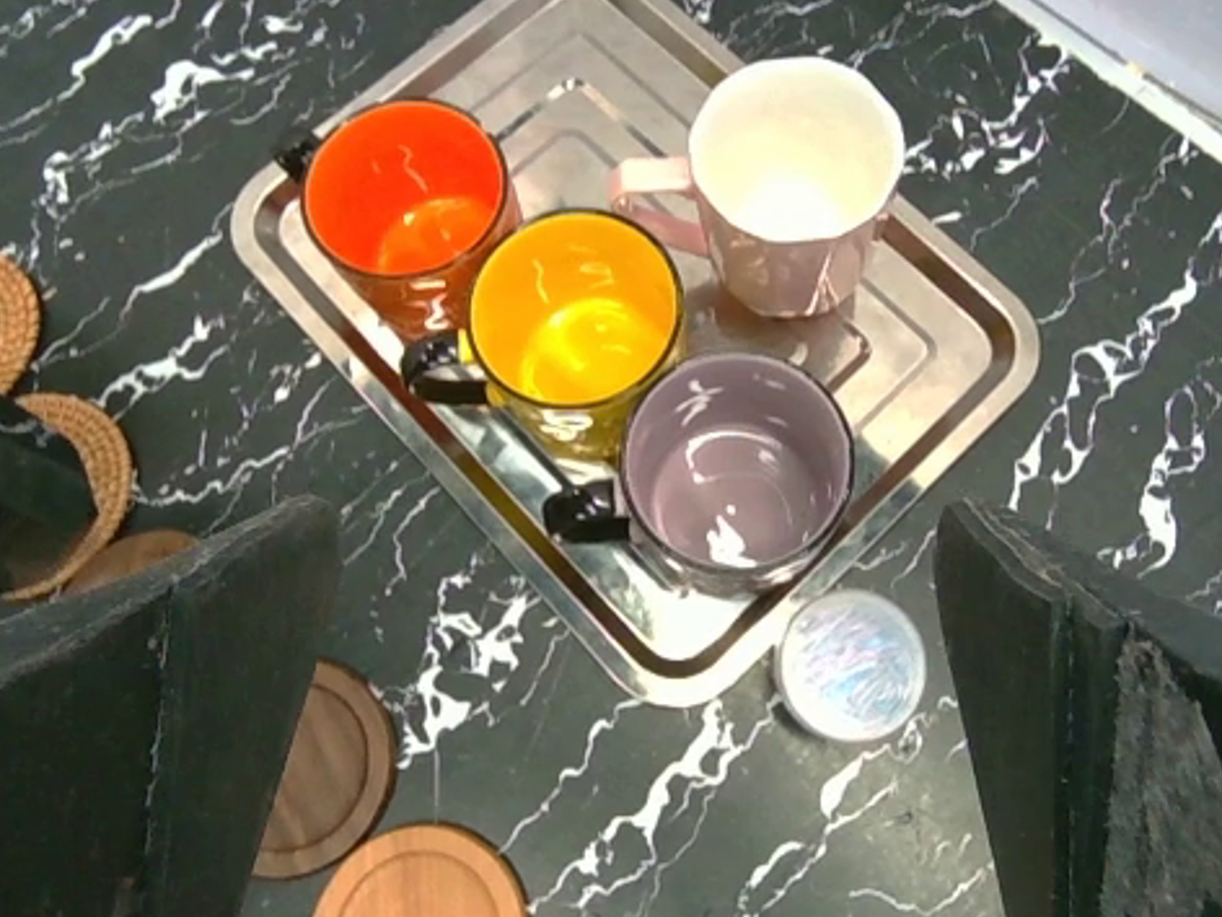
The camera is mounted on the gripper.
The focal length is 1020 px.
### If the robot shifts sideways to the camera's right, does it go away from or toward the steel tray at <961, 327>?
toward

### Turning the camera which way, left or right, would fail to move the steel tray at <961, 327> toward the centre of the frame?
left

